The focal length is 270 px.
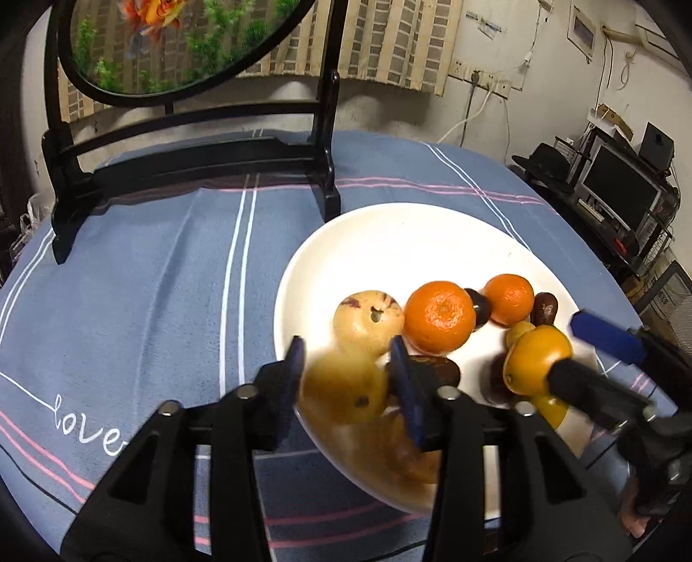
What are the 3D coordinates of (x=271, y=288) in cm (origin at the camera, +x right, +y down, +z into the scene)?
(-5.6, 1.1, 19.3)

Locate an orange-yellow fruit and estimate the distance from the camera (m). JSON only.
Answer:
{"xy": [536, 361], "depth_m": 0.102}

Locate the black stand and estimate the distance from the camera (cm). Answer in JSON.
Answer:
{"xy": [194, 169], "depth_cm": 24.5}

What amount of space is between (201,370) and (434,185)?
1.095 feet

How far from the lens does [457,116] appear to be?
34.06 inches

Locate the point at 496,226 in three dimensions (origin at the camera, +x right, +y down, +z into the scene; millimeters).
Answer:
(184, -58, 284)

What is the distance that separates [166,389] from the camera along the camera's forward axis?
0.406 ft

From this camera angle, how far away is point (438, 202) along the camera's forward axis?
303 mm

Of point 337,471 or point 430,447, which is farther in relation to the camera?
point 337,471

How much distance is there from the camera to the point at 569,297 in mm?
186

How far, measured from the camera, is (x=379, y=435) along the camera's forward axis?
11.2cm

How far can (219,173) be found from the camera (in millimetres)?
259

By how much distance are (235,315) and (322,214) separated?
0.144 metres

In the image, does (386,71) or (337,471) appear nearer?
(337,471)

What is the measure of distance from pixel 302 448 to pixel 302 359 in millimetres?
54

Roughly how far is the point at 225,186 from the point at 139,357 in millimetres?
227

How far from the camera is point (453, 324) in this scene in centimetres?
14.3

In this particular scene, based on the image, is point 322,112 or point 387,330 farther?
point 322,112

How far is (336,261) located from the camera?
19.8 cm

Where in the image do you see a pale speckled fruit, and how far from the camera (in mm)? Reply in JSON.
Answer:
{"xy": [368, 322], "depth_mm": 143}

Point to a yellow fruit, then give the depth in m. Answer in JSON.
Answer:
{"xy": [343, 389], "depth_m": 0.110}

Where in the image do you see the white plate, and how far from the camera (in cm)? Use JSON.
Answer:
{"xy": [389, 242], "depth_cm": 22.7}
